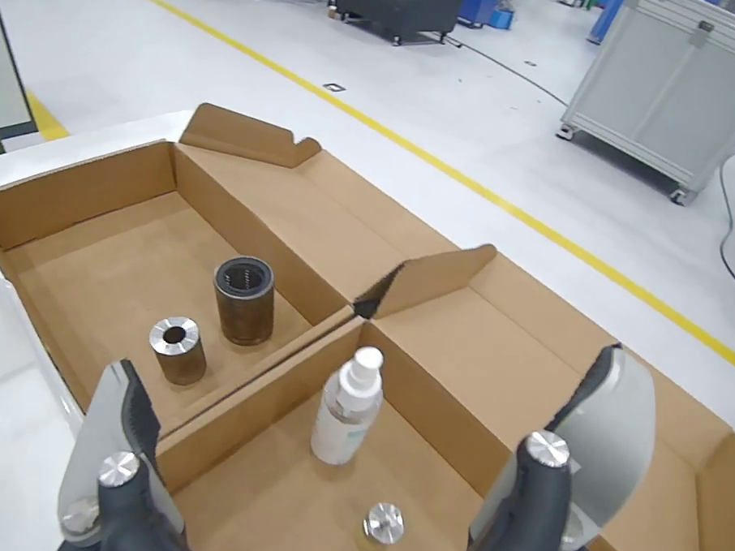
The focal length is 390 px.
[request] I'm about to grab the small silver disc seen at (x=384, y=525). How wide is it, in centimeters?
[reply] About 2.7 cm across.
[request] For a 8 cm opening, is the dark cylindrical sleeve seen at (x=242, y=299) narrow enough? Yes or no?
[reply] yes
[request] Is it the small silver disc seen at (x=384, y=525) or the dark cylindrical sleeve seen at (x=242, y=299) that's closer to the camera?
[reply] The small silver disc is in front.
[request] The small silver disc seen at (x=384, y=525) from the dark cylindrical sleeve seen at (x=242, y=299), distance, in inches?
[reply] About 8.0 in apart.
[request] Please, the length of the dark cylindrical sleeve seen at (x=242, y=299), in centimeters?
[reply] I'd say 8.4 cm.
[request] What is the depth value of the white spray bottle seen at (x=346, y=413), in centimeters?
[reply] I'd say 25.0 cm.
